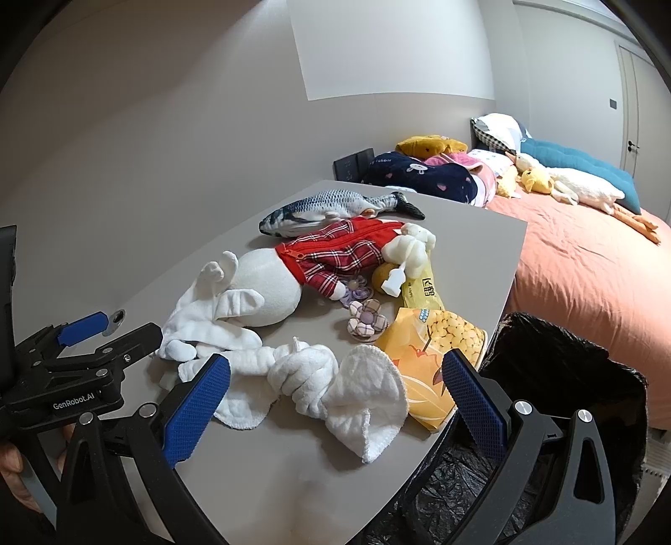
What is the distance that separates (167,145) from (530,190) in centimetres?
153.3

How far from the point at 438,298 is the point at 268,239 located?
0.978ft

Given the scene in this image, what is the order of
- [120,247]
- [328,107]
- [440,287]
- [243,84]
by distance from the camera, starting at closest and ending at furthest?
[440,287]
[120,247]
[243,84]
[328,107]

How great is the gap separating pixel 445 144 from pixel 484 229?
51.3 centimetres

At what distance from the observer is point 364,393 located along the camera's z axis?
157 mm

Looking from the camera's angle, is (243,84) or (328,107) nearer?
(243,84)

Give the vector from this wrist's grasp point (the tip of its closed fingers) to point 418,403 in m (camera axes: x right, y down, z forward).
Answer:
(0.058, 0.051, 0.035)

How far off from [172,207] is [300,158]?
0.312 meters

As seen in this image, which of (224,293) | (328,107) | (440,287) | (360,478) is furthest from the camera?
(328,107)

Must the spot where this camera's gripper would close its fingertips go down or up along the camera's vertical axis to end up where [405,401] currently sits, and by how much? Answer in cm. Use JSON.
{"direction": "down", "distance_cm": 4.4}

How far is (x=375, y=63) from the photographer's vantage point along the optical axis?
0.583 meters

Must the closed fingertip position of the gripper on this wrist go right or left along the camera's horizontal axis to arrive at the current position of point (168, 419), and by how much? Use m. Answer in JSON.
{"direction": "left", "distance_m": 0.053}

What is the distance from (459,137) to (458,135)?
0.025 meters

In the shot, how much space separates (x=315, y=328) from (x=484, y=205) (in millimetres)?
873

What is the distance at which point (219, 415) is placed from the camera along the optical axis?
19.0 centimetres

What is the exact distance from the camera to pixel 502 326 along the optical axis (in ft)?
1.012

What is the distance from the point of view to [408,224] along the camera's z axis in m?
0.285

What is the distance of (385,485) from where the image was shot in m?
0.136

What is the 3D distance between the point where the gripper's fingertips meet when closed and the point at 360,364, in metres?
0.041

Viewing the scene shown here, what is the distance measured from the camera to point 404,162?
0.612 m

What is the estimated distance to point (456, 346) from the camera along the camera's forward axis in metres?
0.187

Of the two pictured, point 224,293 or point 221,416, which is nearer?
point 221,416

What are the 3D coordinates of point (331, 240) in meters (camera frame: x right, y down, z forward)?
(-0.006, -0.047, 0.290)

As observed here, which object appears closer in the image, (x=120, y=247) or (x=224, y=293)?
(x=224, y=293)

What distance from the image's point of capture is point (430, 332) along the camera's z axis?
194mm

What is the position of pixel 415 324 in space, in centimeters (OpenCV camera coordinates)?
(6.0, 3.3, 18.8)

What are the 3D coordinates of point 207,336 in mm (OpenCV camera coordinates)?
(-121, 51, 217)
